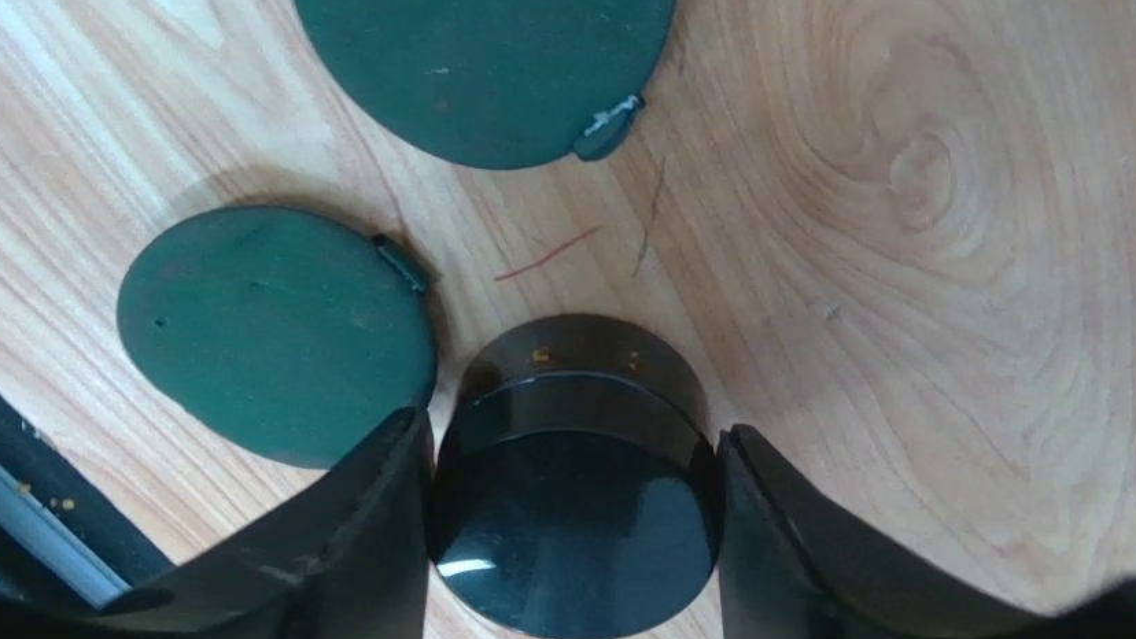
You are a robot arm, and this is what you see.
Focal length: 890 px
Please work out how wide the dark green disc at pixel (275, 321) is. In cm, please. Reply in plain English.
Looks like 5.2 centimeters.
